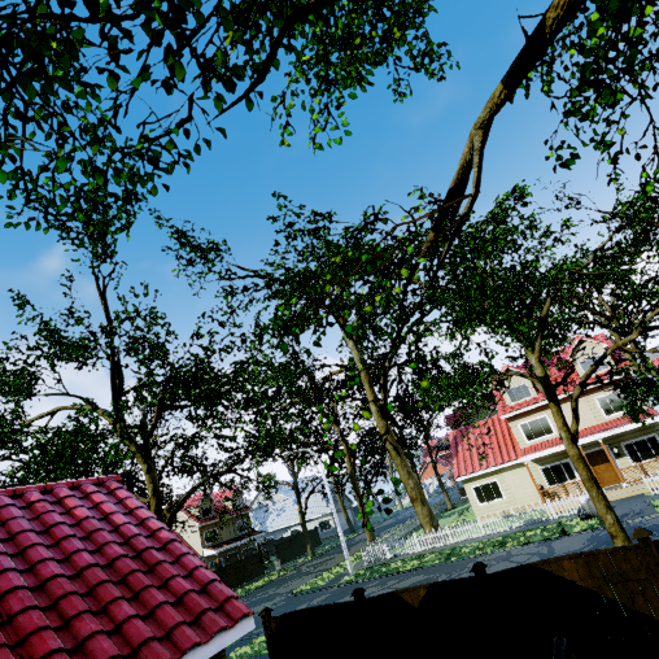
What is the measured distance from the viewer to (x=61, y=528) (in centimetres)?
752

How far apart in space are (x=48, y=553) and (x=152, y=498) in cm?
606

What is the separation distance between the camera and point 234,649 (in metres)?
19.7

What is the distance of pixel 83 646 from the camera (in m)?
5.64

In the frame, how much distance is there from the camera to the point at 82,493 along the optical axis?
29.2 feet

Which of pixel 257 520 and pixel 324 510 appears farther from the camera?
pixel 257 520

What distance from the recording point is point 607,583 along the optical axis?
789 cm

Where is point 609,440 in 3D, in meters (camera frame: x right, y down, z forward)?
(17.56, 6.96, 26.77)

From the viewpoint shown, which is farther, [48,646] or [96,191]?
[96,191]

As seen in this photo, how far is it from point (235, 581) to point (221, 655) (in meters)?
37.7

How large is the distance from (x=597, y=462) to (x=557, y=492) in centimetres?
344

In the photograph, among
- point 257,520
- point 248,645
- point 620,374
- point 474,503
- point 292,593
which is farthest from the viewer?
point 257,520

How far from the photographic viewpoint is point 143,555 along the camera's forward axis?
25.3 feet

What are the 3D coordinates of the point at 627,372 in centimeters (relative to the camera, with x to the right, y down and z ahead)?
(1037, 150, 1479)

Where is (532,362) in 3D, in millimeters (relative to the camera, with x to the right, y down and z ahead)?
(7149, 1152, 14879)

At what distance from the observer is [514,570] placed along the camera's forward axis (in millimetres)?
8665

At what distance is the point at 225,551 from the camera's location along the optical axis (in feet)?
150

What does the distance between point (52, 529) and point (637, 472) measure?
3031 cm

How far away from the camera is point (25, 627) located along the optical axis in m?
5.54

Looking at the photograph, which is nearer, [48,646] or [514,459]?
[48,646]

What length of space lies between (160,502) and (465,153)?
12.9m

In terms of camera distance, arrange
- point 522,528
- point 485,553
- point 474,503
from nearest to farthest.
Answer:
1. point 485,553
2. point 522,528
3. point 474,503

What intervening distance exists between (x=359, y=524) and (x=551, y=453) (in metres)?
40.2
